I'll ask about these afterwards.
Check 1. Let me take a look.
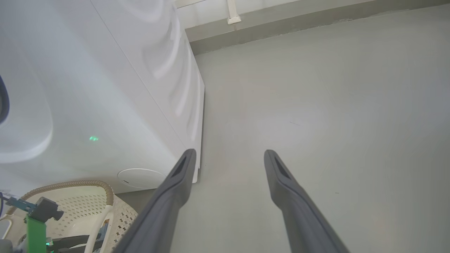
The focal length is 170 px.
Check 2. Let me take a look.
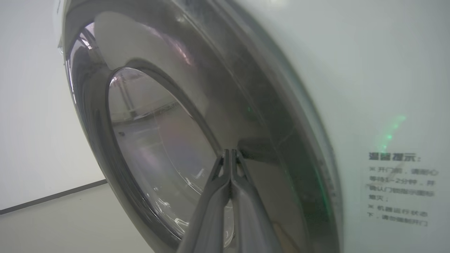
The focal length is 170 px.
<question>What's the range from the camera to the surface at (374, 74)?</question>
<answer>approx. 85 mm</answer>
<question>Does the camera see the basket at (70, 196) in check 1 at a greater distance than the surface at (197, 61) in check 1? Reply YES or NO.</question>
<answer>NO</answer>
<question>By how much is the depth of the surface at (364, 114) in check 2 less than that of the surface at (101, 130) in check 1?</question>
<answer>193 mm</answer>
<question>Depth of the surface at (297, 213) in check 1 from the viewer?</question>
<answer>approx. 69 mm</answer>
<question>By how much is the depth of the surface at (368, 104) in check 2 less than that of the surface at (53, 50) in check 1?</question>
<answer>90 mm</answer>
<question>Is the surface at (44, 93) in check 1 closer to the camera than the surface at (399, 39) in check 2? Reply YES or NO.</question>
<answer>NO</answer>
